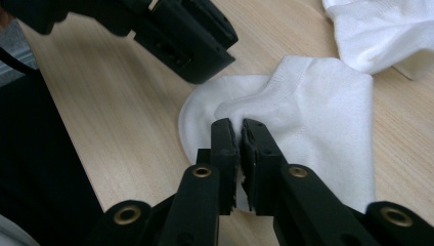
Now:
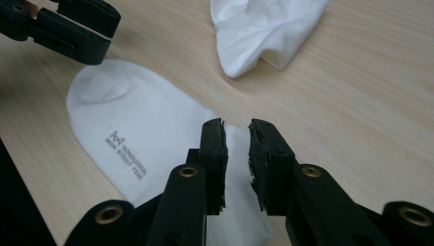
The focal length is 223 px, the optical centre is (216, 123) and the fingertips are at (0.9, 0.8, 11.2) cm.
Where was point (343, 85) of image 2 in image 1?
out of view
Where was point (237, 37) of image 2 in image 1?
[359, 28]
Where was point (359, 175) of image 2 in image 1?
out of view
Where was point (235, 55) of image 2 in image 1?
[358, 50]
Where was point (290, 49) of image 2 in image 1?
out of view
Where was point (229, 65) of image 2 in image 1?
[351, 60]
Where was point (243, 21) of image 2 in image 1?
[366, 9]
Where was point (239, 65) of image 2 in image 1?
[361, 62]
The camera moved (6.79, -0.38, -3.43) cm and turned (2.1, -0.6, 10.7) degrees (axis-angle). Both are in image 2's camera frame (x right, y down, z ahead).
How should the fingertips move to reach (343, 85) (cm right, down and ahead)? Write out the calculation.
Same point in image 1: out of view, so can't triangulate
Depth by eye ≈ 16.3 cm
Right of the camera = (x - centre x) · depth / focal length = (343 - 216) · 16.3 / 223 = 9.3 cm
Down from the camera = (y - centre y) · depth / focal length = (85 - 123) · 16.3 / 223 = -2.8 cm
Offset = (right, down, depth) - fingertips = (9.3, -2.8, 16.3) - (0.9, 0.8, 11.2) = (8.4, -3.6, 5.1) cm
Between the fingers? no
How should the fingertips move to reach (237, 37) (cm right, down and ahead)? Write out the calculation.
Same point in image 1: (359, 28)
Lens distortion: small
With the camera's turn undone = (359, 28) rotated by (-2.1, 0.6, -10.7) degrees = (341, 12)
Shift in x = 341 - 237 = 104 px
Pixels from centre = 341 - 216 = 125 px
Depth = (focal length · move right - pixels from centre · move ahead) / shift = (223 · 6.79 - 125 · (-3.43)) / 104 = (1514.17 - (-428.75)) / 104 = 1942.92 / 104 = 18.7 cm
Right of the camera = (x - centre x) · depth / focal length = (237 - 216) · 18.7 / 223 = 1.8 cm
Down from the camera = (y - centre y) · depth / focal length = (37 - 123) · 18.7 / 223 = -7.2 cm
Offset = (right, down, depth) - fingertips = (1.8, -7.2, 18.7) - (0.9, 0.8, 11.2) = (0.9, -8.0, 7.5) cm
Between the fingers? no
